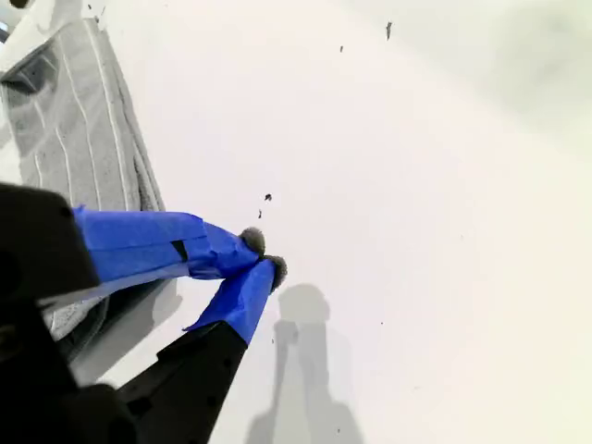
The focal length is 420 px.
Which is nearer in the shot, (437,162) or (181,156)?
(437,162)

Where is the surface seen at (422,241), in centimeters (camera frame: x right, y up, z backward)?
(4.1, -0.7, -14.0)

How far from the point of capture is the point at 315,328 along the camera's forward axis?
0.150 meters

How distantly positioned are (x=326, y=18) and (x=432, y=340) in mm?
160

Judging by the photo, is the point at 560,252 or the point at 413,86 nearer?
the point at 560,252

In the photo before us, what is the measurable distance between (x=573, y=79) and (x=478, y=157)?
0.036 m

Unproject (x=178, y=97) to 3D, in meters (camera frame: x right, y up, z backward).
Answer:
(-0.072, 0.074, -0.250)

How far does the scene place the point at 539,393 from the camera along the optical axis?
10.8 cm

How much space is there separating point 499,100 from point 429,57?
1.43 inches

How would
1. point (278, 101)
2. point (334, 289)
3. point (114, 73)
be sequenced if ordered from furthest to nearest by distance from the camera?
point (114, 73), point (278, 101), point (334, 289)

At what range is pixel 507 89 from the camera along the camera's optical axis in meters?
0.142

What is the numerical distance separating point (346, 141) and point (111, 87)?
199 mm

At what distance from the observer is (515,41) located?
0.146m

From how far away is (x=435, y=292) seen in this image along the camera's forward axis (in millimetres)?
132

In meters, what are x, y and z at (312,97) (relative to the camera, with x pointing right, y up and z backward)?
(0.006, 0.057, -0.193)

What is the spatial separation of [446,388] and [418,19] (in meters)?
0.142

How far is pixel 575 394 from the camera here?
0.342 feet

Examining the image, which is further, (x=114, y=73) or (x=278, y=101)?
(x=114, y=73)

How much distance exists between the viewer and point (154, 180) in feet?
0.772

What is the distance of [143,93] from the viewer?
0.897ft

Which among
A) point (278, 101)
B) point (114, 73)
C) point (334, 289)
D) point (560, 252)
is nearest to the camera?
point (560, 252)

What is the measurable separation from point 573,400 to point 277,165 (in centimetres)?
13.6

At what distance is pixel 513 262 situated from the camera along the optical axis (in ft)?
0.402
